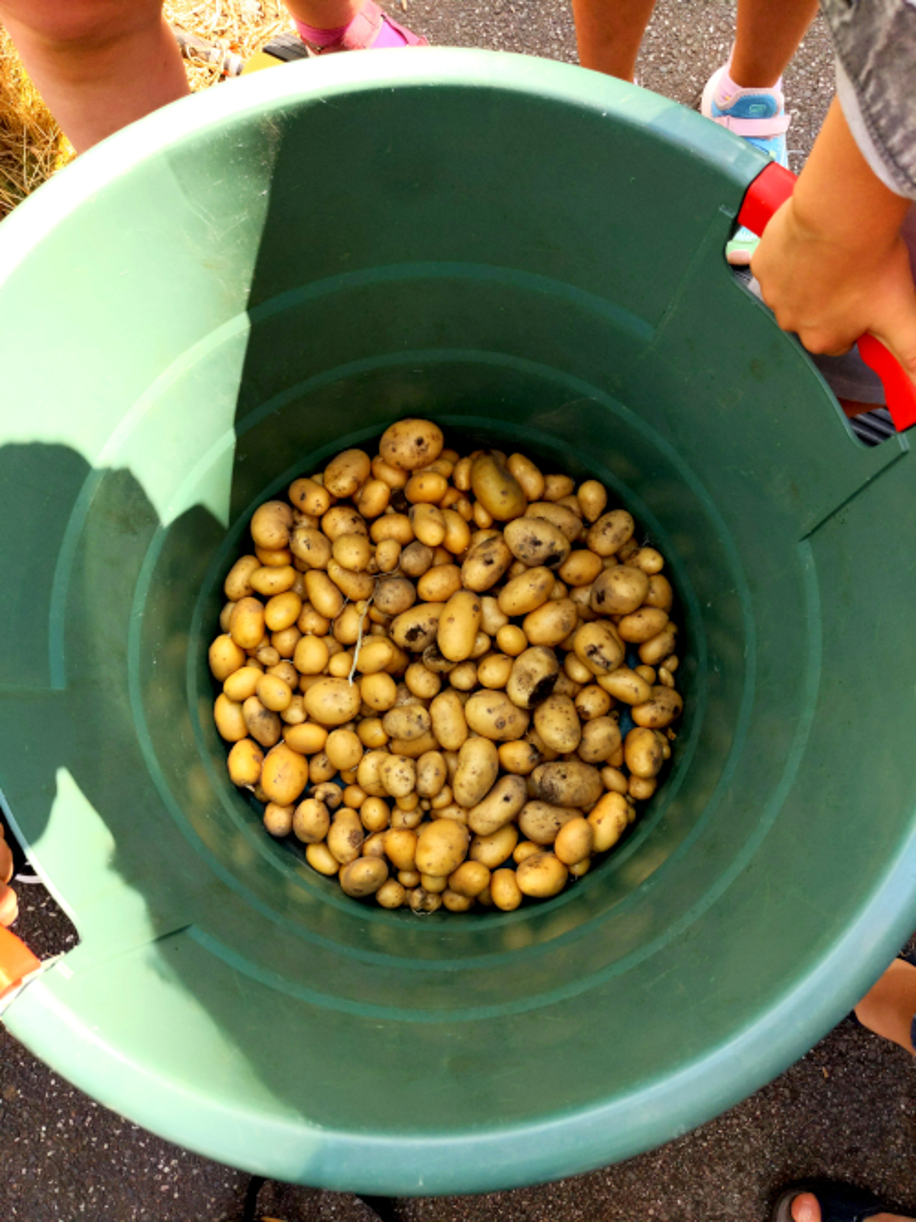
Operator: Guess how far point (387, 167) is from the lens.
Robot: 783 mm.
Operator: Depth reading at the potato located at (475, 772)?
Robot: 872 mm.
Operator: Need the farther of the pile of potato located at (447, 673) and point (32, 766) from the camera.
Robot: The pile of potato located at (447, 673).
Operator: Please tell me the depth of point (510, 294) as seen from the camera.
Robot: 858 mm.
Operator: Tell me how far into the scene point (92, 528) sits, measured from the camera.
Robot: 800 mm.
